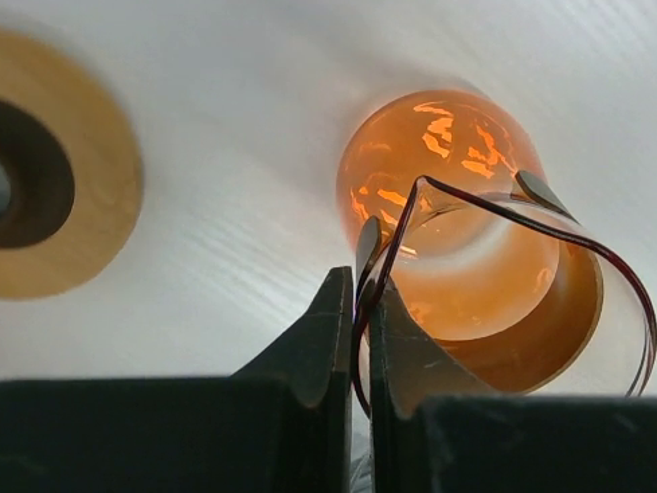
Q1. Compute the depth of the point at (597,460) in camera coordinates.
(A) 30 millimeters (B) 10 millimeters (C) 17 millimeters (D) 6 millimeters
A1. (A)

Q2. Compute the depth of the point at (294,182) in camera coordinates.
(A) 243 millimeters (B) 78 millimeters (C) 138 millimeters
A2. (A)

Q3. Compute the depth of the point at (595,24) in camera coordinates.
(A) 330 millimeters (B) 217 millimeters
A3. (B)

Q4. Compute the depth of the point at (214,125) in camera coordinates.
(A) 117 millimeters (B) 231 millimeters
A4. (B)

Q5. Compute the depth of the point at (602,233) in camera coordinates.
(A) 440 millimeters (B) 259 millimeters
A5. (B)

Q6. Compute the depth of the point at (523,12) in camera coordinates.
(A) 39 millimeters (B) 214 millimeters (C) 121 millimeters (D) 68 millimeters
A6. (B)

